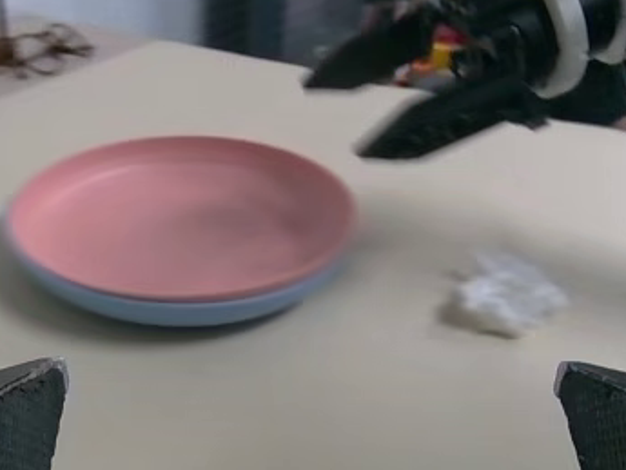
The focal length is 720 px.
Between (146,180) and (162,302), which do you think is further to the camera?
(146,180)

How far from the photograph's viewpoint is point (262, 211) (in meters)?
0.454

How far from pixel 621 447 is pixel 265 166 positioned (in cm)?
39.6

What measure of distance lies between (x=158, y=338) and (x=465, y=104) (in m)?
0.183

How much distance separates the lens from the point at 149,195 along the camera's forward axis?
456 mm

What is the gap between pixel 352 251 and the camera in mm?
436

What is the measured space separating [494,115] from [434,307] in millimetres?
104

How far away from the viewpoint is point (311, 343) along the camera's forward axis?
13.63 inches

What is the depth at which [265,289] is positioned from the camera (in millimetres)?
340

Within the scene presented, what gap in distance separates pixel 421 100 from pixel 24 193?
0.226m

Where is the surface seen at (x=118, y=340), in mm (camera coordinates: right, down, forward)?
(-92, 50, 330)

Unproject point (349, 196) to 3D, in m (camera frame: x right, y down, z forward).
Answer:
(0.020, -0.021, 0.423)

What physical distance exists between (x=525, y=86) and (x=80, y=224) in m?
0.251

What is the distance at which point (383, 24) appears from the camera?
37.4 centimetres

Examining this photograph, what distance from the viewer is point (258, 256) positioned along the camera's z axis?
413 mm

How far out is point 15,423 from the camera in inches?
3.13

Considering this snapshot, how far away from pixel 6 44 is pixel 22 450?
73.8 cm

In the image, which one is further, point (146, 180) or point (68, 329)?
point (146, 180)

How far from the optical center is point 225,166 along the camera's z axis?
0.478m

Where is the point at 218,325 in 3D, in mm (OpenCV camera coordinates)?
(-47, 45, 350)
